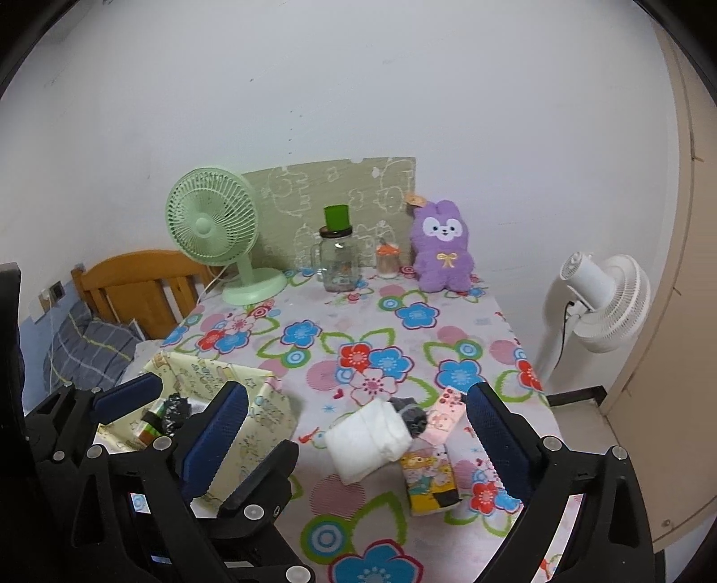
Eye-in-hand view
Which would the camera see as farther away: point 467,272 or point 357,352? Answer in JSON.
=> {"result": "point 467,272"}
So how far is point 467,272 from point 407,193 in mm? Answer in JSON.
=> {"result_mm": 238}
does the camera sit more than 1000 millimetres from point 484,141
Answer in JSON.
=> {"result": false}
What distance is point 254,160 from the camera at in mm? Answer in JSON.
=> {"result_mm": 600}
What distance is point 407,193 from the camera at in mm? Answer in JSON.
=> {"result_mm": 624}
